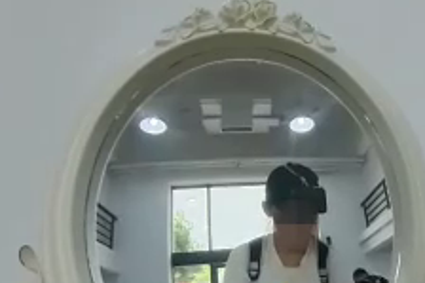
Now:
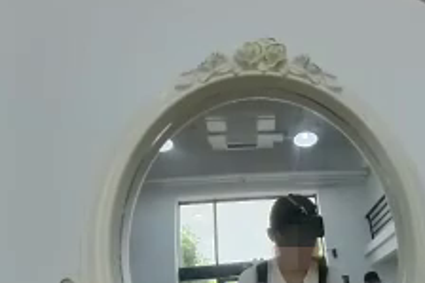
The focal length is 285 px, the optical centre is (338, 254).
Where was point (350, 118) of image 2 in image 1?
[344, 82]
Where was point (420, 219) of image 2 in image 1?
[419, 191]
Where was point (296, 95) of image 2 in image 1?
[286, 56]
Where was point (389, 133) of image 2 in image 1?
[387, 99]
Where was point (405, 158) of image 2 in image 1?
[403, 125]
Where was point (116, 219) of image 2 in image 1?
[83, 182]
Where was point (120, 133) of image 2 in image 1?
[93, 92]
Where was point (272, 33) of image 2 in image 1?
out of view
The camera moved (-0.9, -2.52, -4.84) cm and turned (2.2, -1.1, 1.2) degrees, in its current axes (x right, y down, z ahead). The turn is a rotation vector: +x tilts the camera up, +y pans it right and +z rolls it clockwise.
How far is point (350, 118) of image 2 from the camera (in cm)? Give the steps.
In image 1: (344, 82)
Lens distortion: too large to triangulate
Estimated depth ≈ 51.0 cm
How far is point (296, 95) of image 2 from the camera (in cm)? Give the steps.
In image 1: (286, 56)
Lens distortion: too large to triangulate
Estimated depth ≈ 51.3 cm
